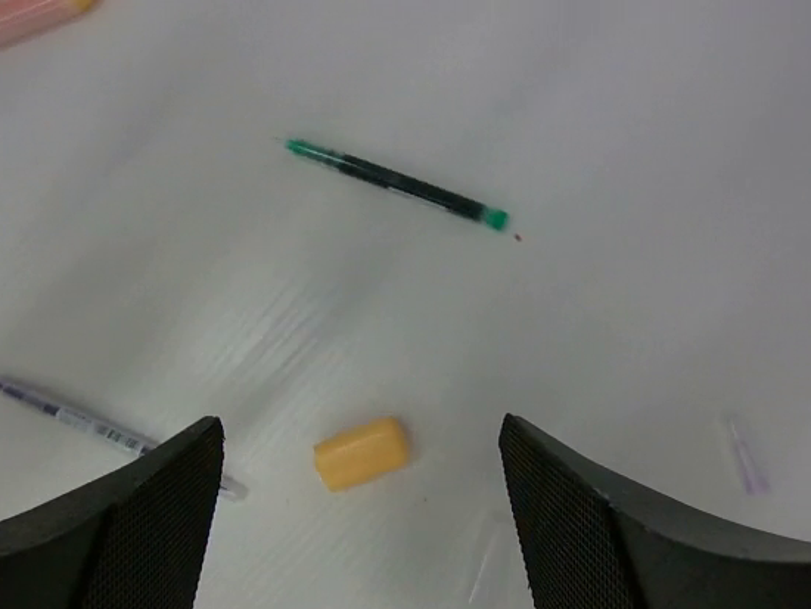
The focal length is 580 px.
> Would sliding the pale cap seen at 742,454 a little rightward in the image bring it nearer to the orange cap seen at 362,451?
no
> A vertical partition drawn in the image halfway between the pale cap seen at 742,454 and the orange cap seen at 362,451 splits the picture in two. Which part holds the orange cap seen at 362,451: right or left?
left
